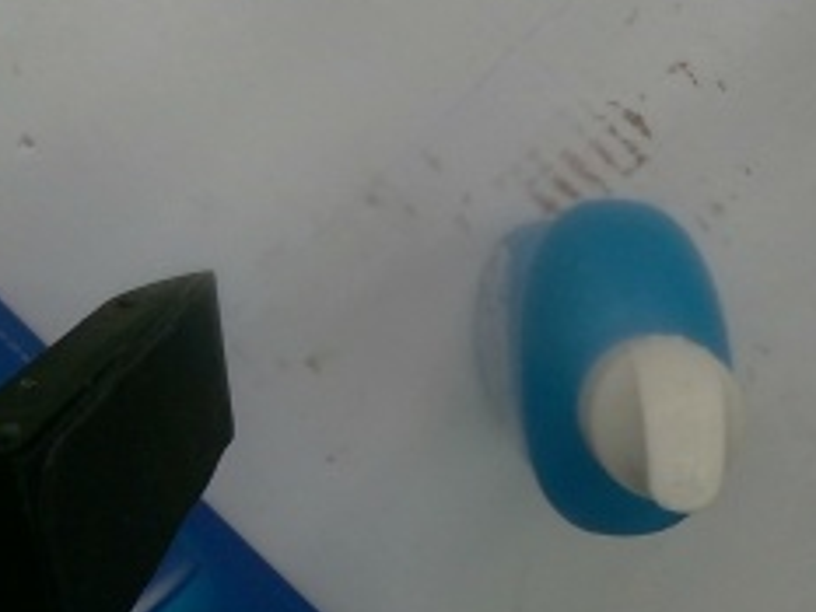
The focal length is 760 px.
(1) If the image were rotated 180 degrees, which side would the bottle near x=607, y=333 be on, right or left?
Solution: left
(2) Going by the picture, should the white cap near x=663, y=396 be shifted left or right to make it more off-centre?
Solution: right
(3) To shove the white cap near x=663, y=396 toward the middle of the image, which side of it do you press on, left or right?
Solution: right
